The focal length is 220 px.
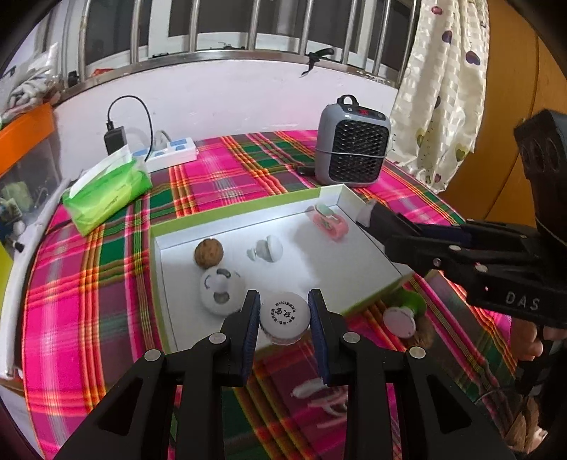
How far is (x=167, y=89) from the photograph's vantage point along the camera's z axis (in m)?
0.351

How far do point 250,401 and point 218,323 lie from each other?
0.227 feet

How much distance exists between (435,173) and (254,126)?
710mm

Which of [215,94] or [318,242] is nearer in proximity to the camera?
[318,242]

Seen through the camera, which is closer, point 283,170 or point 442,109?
point 283,170

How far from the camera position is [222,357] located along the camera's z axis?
0.071m

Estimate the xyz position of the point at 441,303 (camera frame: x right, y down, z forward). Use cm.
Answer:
(18.5, 7.4, 19.9)

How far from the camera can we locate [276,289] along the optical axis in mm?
197

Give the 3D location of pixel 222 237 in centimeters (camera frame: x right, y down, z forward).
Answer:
(-6.7, -0.4, 23.3)

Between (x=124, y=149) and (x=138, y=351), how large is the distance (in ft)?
0.908

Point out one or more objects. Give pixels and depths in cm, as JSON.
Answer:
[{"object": "plaid tabletop", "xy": [106, 283], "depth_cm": 17.2}, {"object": "white round cap", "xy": [284, 313], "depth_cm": 10.7}, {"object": "white round case", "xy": [222, 290], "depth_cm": 16.7}, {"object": "green-and-white spool", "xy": [404, 315], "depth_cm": 15.5}, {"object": "green-edged white tray", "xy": [354, 248], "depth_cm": 24.4}]

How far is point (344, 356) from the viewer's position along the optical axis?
70mm

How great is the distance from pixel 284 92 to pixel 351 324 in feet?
1.806

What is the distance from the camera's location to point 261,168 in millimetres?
360

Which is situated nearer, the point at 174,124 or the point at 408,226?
the point at 408,226

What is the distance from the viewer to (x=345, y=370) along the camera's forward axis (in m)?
0.065

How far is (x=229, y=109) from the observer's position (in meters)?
0.454

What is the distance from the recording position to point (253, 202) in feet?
0.758
